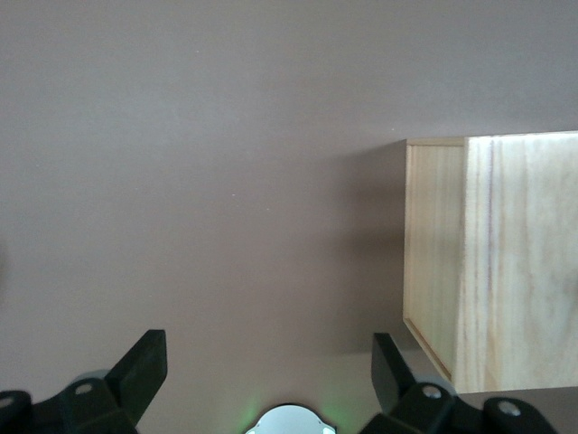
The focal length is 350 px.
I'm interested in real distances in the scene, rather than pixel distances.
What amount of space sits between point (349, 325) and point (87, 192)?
0.542 meters

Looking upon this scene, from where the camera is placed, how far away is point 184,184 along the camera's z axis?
2.026ft

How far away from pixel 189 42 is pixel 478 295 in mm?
575

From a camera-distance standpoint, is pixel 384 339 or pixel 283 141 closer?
pixel 384 339

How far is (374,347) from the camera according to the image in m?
0.152

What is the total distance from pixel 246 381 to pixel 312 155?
463mm

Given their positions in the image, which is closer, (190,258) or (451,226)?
(451,226)

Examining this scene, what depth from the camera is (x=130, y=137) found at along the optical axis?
59.8 cm

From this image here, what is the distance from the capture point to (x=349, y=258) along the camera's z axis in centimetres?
65.3

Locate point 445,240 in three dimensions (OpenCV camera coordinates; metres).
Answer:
(0.212, 0.026, 0.480)

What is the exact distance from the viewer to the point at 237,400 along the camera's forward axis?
0.711 m

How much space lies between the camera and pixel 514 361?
467mm

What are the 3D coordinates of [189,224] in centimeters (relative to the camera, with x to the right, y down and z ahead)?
(-18.5, 0.7, 63.3)

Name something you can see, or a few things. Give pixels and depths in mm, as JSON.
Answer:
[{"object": "cabinet", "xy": [505, 261], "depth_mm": 436}]

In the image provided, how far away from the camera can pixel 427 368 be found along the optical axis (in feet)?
2.314

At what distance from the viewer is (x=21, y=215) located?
0.621 meters

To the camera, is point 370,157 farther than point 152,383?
Yes

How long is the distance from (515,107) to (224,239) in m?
0.562
